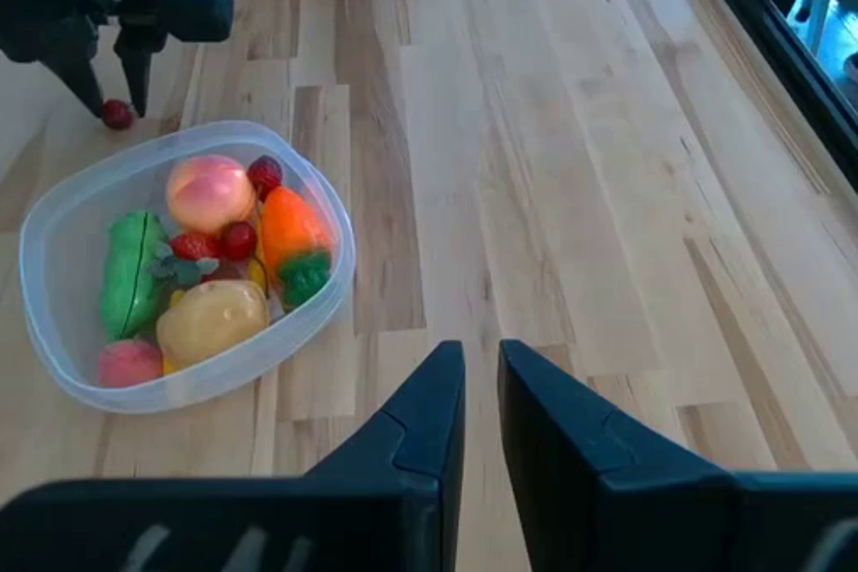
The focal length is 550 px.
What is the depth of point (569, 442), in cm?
6.6
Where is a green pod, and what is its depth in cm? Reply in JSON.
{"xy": [132, 290], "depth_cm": 30.9}
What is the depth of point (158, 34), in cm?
34.3
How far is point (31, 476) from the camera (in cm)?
28.1
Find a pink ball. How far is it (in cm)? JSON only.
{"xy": [129, 359], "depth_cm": 28.7}
